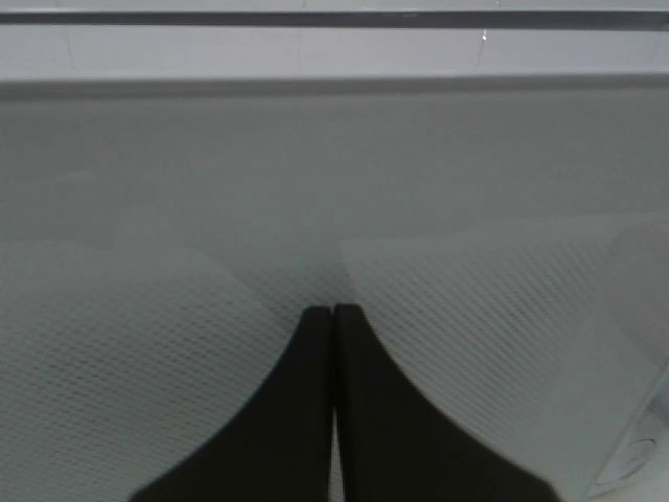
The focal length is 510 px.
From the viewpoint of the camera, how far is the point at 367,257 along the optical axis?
134 millimetres

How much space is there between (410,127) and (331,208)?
0.090 ft

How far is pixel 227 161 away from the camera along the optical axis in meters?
0.12

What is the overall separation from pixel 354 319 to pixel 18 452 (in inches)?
3.81

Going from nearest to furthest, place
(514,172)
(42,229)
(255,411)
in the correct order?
(255,411), (42,229), (514,172)

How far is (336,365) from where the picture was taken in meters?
0.10

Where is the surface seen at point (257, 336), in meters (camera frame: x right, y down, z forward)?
(-0.020, 0.028, 0.136)

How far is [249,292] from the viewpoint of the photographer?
0.13m

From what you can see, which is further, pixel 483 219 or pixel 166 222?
pixel 483 219

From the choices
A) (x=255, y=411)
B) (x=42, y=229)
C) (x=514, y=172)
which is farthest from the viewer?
(x=514, y=172)

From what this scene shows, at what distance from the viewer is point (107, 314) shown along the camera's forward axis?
12.3 cm

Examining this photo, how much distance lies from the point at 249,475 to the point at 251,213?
0.230ft

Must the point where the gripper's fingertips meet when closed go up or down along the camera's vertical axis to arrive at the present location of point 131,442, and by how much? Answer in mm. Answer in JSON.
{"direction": "down", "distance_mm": 26}

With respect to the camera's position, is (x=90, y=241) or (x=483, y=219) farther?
(x=483, y=219)

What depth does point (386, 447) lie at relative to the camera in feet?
0.22

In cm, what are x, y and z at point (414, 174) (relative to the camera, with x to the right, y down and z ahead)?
(2.0, -1.4, 12.9)

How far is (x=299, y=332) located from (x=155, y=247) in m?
0.04

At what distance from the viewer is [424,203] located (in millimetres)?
133

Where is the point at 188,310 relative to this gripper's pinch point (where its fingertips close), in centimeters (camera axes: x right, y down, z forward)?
(-3.5, -1.1, 0.7)

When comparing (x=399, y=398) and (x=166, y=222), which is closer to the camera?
(x=399, y=398)

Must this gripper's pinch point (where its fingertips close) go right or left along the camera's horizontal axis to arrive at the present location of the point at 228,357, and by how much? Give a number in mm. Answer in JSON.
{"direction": "left", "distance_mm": 27}

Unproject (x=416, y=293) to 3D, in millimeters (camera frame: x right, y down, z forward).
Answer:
(23, 18, 143)

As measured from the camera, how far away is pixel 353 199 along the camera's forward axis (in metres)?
0.13

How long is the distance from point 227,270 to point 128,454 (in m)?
0.06

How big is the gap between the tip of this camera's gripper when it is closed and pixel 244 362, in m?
0.03

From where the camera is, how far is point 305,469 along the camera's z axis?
2.43 inches
